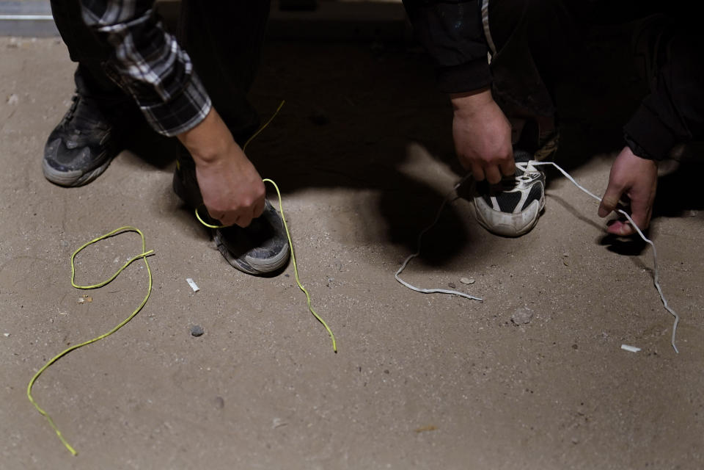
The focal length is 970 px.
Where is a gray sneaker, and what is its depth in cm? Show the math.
Location: (237, 239)
Endpoints: (174, 176), (282, 266)
Apparent size = sqrt((282 - 174)^2 + (266 - 176)^2) = 141 px
True size: about 21.7 cm
Distance from the camera = focal length * true size / apparent size = 970 * 21.7 / 141 = 149.3 cm
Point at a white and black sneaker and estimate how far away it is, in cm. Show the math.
Location: (512, 199)
Endpoints: (488, 230), (537, 167)
Apparent size = sqrt((537 - 488)^2 + (230 - 167)^2) = 80 px
True size: about 12.7 cm
Distance from the camera = focal length * true size / apparent size = 970 * 12.7 / 80 = 154.0 cm
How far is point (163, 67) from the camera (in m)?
1.20
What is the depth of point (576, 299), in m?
1.47
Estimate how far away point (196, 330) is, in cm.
141.7
